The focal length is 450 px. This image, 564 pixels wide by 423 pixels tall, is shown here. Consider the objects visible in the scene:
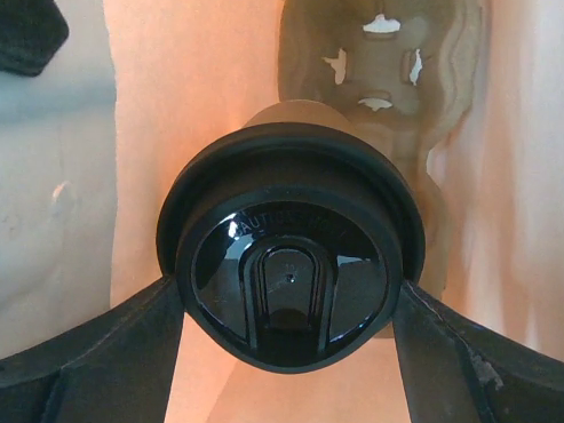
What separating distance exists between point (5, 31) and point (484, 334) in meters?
0.101

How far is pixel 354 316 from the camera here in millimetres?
143

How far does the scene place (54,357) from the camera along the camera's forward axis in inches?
3.21

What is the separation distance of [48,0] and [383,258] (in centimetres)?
10.0

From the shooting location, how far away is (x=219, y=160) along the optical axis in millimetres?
130

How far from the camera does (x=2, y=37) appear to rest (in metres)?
0.066

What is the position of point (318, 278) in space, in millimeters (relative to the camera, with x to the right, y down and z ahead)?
(11, 21, 138)

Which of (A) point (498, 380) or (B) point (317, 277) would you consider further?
(B) point (317, 277)

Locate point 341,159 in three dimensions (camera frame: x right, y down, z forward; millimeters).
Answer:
(17, -15, 129)

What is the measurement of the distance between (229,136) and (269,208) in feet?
0.080

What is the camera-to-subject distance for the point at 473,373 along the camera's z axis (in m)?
0.080

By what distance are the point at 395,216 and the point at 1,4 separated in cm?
10.5

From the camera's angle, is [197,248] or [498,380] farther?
[197,248]

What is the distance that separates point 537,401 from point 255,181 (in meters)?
0.084

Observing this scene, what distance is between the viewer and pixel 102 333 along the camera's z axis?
9.4cm

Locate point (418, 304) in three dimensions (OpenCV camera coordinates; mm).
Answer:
(36, 25, 117)

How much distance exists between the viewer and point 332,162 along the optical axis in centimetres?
12.8

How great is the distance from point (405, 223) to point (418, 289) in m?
0.021

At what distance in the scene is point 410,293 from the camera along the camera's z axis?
12.6cm

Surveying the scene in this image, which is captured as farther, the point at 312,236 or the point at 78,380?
the point at 312,236

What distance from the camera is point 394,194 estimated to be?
0.435 ft
